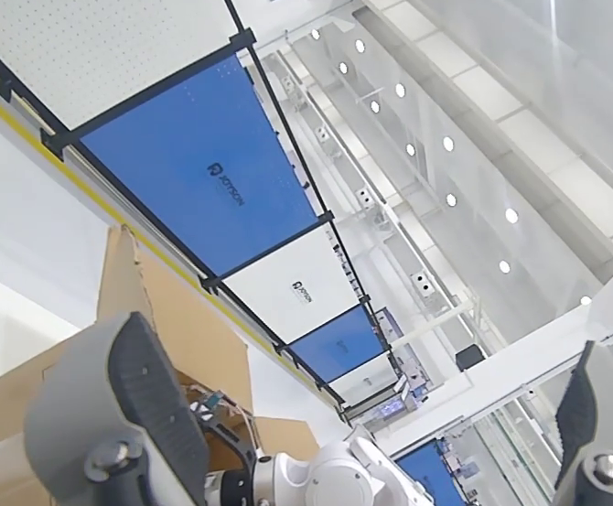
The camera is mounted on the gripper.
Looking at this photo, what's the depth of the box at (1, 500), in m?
I'd estimate 0.335 m.
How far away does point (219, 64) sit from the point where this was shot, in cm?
I'd say 243.5 cm.
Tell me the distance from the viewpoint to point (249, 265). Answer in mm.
It's roughly 3306 mm from the lens.
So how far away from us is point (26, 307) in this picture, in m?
It's roughly 0.586 m from the lens.
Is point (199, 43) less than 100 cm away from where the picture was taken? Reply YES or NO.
NO
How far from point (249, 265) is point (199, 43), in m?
My estimate is 1.461 m.
